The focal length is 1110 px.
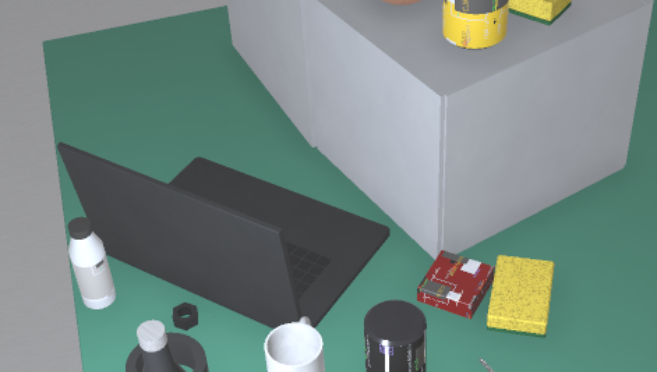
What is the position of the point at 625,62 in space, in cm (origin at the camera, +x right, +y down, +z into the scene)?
(39.8, -16.6, 151.6)

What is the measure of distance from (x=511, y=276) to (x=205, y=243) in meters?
0.406

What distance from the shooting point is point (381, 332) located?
129.8cm

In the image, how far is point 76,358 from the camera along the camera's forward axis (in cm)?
259.5

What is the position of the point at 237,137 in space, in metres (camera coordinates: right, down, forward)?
(-0.145, -0.078, 1.767)

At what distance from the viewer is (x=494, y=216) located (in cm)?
154.5

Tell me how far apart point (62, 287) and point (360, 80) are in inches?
59.39

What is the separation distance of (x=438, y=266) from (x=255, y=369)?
0.284 metres

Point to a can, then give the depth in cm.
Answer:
(395,349), 128.9 cm

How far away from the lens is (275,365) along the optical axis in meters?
1.291

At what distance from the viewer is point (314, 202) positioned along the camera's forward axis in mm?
1622

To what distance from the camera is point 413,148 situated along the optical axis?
4.791 ft

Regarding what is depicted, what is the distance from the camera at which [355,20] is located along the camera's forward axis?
58.47 inches

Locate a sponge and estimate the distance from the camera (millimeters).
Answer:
[520,296], 1442 millimeters

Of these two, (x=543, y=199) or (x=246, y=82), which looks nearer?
(x=543, y=199)

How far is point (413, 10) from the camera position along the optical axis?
1.495 m

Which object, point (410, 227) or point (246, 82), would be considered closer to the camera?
point (410, 227)

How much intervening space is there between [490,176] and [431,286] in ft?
0.548
